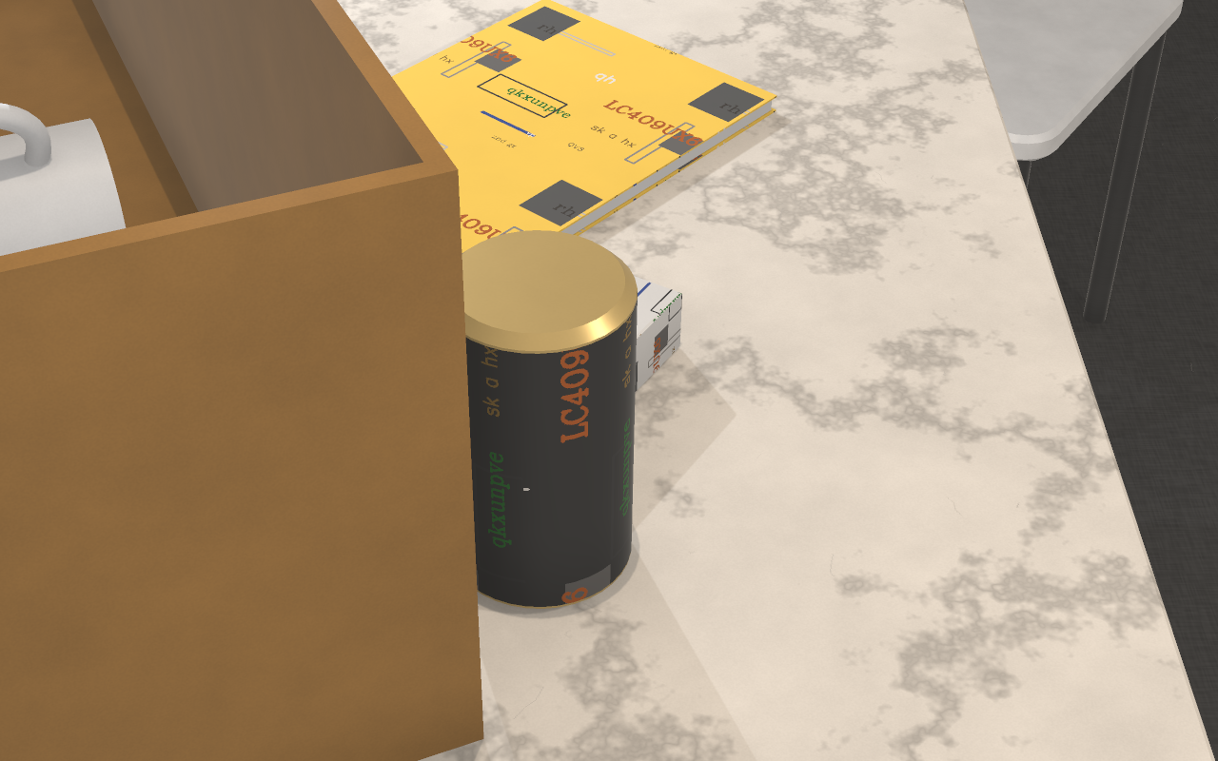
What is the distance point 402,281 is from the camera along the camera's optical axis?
50.8cm

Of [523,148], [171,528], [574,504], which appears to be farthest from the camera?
[523,148]

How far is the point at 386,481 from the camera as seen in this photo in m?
0.548

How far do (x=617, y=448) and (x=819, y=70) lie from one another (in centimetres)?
39.8

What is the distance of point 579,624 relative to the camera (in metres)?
0.673

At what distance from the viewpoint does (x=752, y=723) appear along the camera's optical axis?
2.094 ft

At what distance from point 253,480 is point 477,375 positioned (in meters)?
0.109

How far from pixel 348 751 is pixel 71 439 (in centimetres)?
16.3

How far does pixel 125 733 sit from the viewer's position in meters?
0.563

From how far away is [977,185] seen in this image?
2.953 ft

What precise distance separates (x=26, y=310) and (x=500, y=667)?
0.807 ft

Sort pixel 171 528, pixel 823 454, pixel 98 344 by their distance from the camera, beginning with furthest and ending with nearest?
pixel 823 454 > pixel 171 528 > pixel 98 344

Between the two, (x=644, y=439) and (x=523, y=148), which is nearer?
(x=644, y=439)

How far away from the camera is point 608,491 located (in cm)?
65.3

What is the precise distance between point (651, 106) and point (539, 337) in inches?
14.05

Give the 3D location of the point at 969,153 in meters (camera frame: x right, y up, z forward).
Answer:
(0.173, 0.109, 0.922)

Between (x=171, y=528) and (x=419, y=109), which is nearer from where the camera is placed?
(x=171, y=528)

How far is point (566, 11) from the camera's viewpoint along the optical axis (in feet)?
3.320

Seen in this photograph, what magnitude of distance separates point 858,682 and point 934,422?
0.479ft

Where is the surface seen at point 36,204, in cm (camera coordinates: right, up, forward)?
(-22.9, 7.1, 76.7)

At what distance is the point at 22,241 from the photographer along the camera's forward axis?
76.7cm

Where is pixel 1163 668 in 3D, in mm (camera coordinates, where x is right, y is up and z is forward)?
(191, -99, 660)

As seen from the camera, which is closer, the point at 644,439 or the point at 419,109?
the point at 644,439
